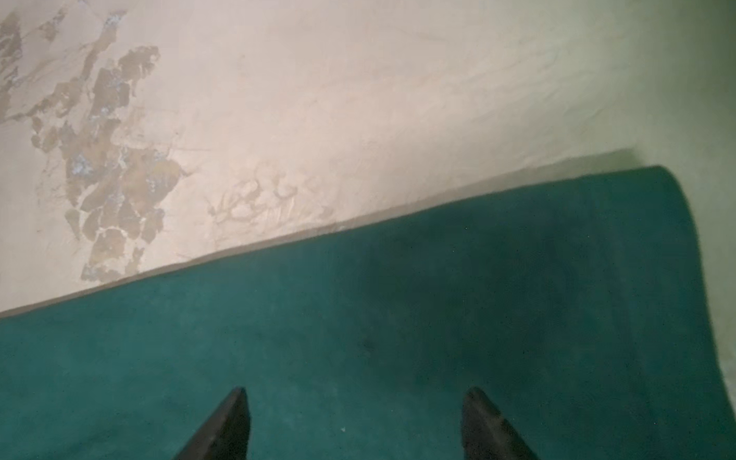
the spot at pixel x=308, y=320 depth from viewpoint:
15.8 centimetres.
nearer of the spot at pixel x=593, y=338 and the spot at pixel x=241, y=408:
The spot at pixel x=241, y=408.
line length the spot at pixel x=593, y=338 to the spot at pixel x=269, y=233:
13.9 centimetres.
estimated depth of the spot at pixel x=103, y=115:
22.9 centimetres.
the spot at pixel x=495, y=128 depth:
14.6 centimetres.
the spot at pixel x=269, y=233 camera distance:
17.3 centimetres.
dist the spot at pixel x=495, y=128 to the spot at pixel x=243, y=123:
12.9 centimetres.
